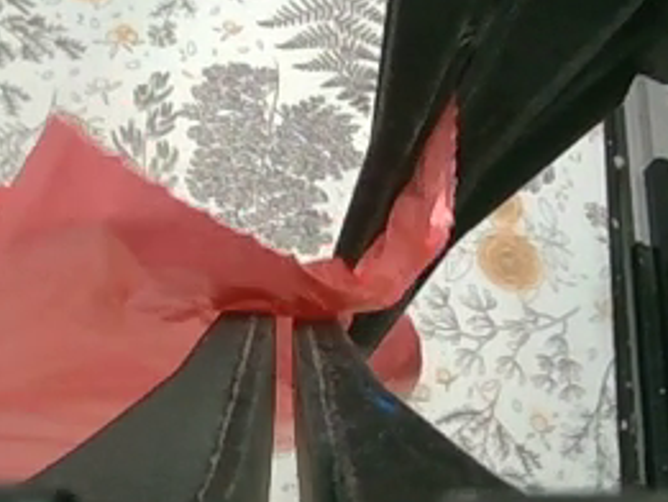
Using depth, how far is the spot at pixel [124, 24] from the spot at pixel [566, 26], in inches? No need to be exact. Digits only.
Answer:
19
How far away does the spot at pixel [433, 259] sit from the point where this was shot, in inches? No need to be exact. Digits only.
Answer:
6
How far from the camera would you say the spot at pixel [124, 24] is, in inches? No need to be exact. Digits only.
Answer:
23
Need to know the nearer one: the spot at pixel [492, 137] or the spot at pixel [643, 385].
Answer:
spot at pixel [492, 137]
What's the camera depth reading for the spot at pixel [231, 170], in inches? No need to be exact. Digits only.
Answer:
22
